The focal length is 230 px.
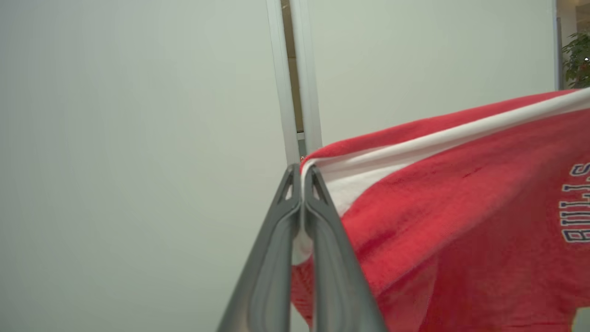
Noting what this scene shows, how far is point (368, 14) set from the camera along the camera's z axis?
452 mm

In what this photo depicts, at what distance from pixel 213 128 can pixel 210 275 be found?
0.307 m

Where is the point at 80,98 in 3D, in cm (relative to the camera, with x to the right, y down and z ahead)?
(-38.1, -10.8, 38.6)

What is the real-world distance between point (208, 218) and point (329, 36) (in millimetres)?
445

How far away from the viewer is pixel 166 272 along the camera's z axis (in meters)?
0.447

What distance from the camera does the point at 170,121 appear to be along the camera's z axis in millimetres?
426

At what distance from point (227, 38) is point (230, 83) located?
3.40 inches

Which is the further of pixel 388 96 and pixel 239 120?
pixel 388 96

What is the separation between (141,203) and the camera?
42.6 centimetres

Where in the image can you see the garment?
(460, 207)

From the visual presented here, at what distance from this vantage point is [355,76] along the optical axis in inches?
19.08

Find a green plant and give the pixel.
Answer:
(575, 60)

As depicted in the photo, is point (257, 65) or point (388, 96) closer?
point (257, 65)

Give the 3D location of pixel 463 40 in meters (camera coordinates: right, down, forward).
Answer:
(0.368, -0.258, 0.478)

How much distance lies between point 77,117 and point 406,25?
2.167 ft

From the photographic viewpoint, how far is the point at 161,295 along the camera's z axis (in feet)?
1.468

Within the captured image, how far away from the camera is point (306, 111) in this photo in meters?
0.483

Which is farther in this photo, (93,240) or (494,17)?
(494,17)

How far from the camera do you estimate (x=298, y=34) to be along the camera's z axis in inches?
17.02
